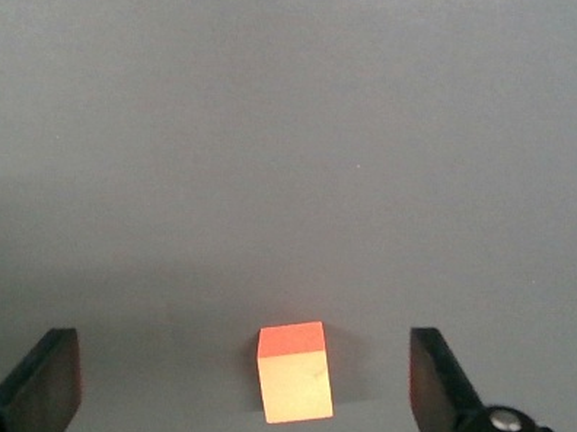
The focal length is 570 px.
| estimated depth of the orange block | 499 mm |
| the orange block width | 59 mm |
